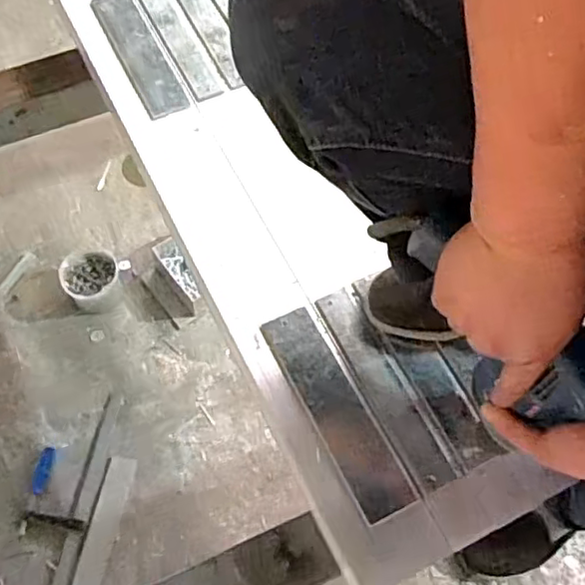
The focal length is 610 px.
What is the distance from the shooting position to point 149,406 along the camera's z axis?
3.990ft

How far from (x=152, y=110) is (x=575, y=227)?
644 mm

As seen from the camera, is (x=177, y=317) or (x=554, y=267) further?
(x=177, y=317)

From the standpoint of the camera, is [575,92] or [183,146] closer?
[575,92]

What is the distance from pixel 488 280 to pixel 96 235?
3.762 feet

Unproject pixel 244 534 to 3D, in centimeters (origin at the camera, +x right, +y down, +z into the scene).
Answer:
(-8.8, 44.0, 108.0)

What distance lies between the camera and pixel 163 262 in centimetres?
129.6

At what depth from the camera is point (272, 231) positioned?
0.777 meters

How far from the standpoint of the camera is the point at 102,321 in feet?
4.212

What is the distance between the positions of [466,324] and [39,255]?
1174 millimetres

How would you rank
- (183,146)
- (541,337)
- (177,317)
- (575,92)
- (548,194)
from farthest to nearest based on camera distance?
(177,317), (183,146), (541,337), (548,194), (575,92)

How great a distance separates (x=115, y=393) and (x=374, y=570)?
76.8 centimetres

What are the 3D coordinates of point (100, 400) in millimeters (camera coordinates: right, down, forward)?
(-395, 222, 1220)

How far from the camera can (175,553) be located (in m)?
1.056

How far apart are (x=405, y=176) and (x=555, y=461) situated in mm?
237

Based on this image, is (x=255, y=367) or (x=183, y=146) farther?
(x=183, y=146)

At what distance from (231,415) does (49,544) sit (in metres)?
0.416

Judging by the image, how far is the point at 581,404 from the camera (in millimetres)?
425

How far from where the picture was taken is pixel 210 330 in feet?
4.237

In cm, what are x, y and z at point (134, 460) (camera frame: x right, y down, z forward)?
(-31.1, 33.0, 116.5)

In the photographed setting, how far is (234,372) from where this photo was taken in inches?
49.78

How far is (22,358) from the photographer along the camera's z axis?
4.086 ft

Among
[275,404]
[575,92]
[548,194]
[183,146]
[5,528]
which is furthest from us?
[5,528]
